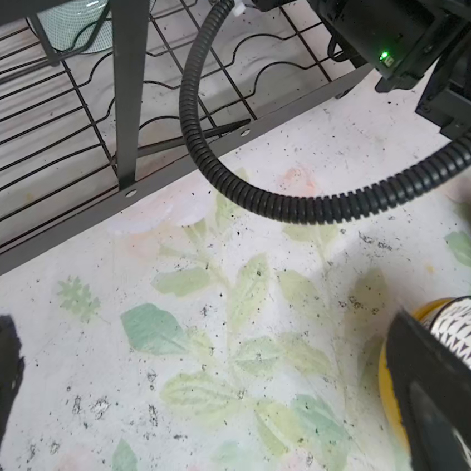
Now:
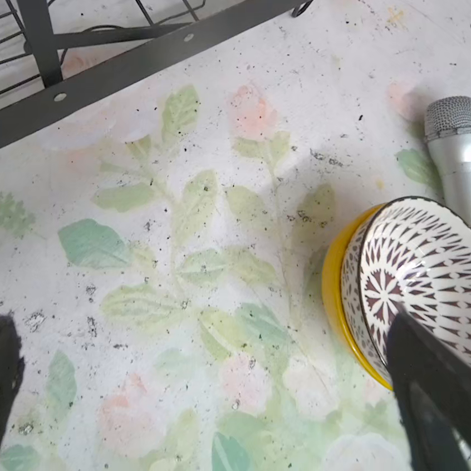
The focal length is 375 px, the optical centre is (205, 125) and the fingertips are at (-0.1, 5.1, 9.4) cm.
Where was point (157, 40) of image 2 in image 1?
[220, 141]
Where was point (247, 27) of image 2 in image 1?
[295, 113]
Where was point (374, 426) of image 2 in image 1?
out of view
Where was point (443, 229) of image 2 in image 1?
out of view
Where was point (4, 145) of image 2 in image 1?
[76, 234]
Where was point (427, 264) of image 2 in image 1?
out of view
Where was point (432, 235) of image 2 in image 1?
out of view
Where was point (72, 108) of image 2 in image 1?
[137, 198]
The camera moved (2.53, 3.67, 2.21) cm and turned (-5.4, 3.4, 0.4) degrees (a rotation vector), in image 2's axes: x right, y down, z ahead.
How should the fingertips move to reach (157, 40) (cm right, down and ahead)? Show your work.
In image 1: (220, 141)
Lens distortion: small, but non-square pixels can throw off triangulation
Estimated depth ≈ 24.7 cm
Right of the camera ≈ -3.1 cm
Down from the camera ≈ -5.2 cm
From the fingertips = (right, down, depth) − fingertips = (-3.1, -5.2, 24.7) − (-0.1, 5.1, 9.4) = (-3.0, -10.3, 15.3) cm
Between the fingers? no
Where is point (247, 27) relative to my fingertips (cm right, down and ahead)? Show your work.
In image 1: (295, 113)
Lens distortion: small, but non-square pixels can throw off triangulation
Estimated depth ≈ 31.3 cm
Right of the camera ≈ 3.5 cm
Down from the camera ≈ -7.7 cm
From the fingertips = (right, down, depth) − fingertips = (3.5, -7.7, 31.3) − (-0.1, 5.1, 9.4) = (3.6, -12.8, 21.9) cm
Between the fingers? no
